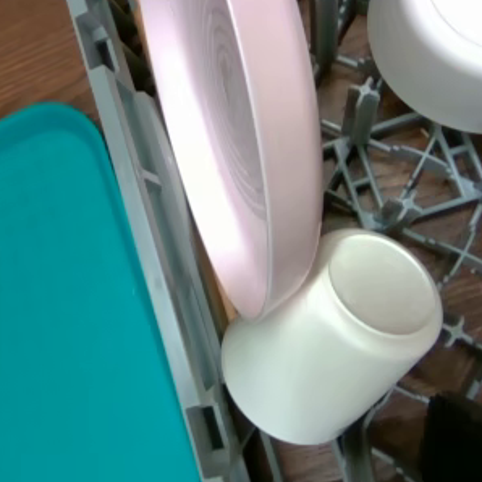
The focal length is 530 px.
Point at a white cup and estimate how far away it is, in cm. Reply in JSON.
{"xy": [317, 358], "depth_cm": 19.5}
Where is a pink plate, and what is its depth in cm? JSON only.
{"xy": [225, 96], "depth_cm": 24.2}
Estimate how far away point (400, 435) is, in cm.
28.5
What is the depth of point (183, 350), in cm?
22.3
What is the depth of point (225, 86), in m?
0.24
